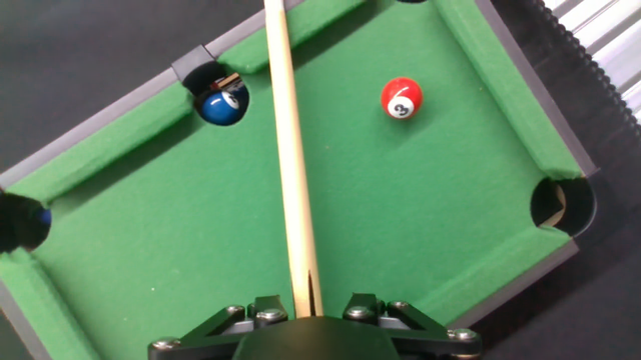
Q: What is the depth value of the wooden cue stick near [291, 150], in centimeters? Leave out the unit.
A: 26.1
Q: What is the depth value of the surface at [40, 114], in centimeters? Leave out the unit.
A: 33.1
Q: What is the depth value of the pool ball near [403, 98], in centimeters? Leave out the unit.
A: 26.6
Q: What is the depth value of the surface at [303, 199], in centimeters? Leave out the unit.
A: 26.0
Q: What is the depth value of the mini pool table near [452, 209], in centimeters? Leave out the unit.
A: 29.0
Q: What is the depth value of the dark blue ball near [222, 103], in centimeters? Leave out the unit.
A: 28.9
